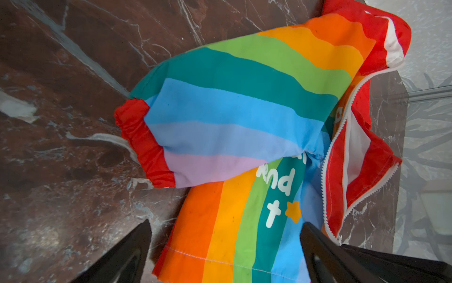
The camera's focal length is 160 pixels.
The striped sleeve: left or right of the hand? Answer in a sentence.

In the photo, the striped sleeve is found to the right of the gripper.

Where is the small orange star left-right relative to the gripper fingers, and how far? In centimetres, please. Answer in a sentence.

The off-center distance of the small orange star from the gripper centerline is 8.5 centimeters to the right.

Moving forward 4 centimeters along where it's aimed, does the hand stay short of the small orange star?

yes

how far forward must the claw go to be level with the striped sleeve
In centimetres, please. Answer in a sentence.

The approach depth from the fingertips to the striped sleeve is about 10.6 centimeters.

